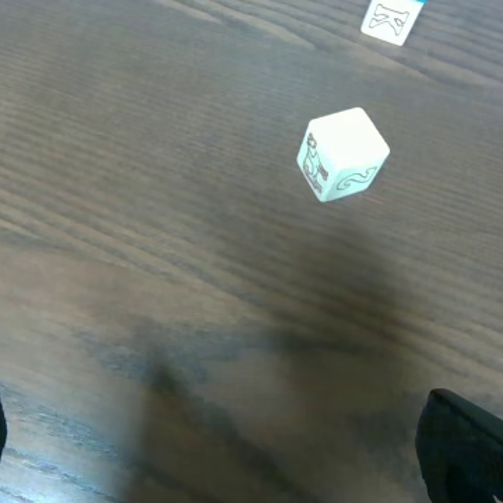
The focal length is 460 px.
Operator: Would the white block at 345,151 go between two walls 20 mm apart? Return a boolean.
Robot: False
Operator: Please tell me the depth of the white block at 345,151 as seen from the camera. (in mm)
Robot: 208
